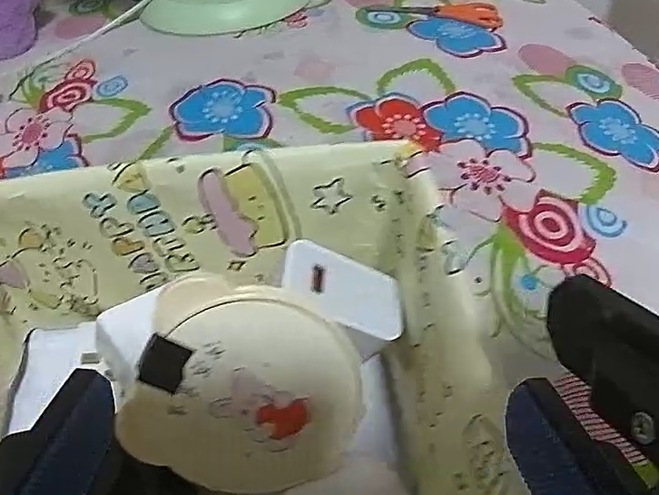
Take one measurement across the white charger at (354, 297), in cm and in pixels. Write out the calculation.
Real span ≈ 5.0 cm
Edges: (292, 243), (399, 336)
Span in pixels = √((399 − 292)² + (336 − 243)²) = 142 px
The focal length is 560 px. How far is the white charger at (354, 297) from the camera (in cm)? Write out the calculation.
Depth = focal length × real span ÷ span in pixels = 560 × 5.0 ÷ 142 = 19.7 cm
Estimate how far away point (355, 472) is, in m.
0.183
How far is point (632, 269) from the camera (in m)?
0.272
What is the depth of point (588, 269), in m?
0.275
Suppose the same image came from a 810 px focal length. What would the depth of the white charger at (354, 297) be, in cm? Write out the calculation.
Depth = focal length × real span ÷ span in pixels = 810 × 5.0 ÷ 142 = 28.5 cm
